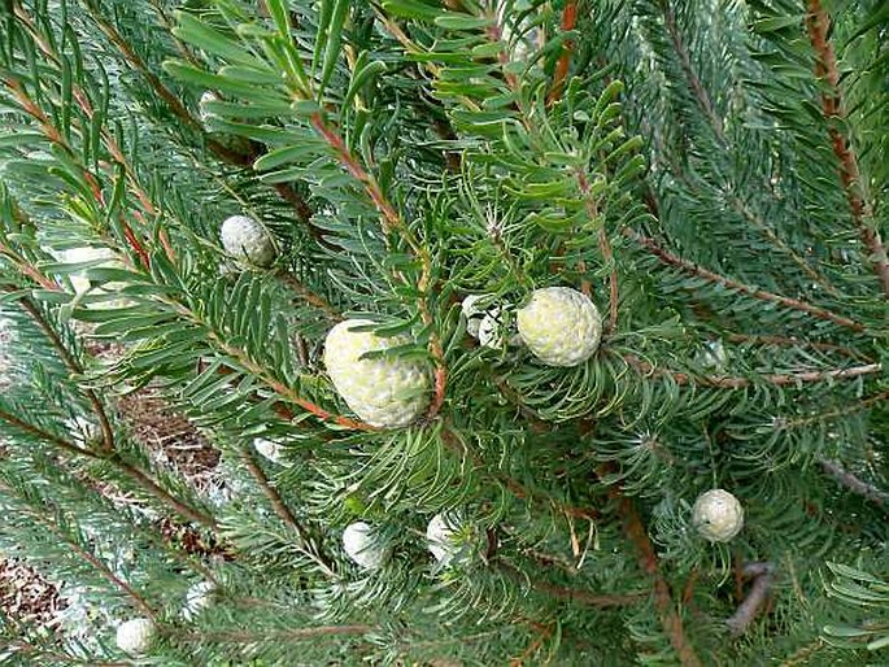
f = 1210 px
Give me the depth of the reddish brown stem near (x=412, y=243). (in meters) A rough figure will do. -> 0.41 m
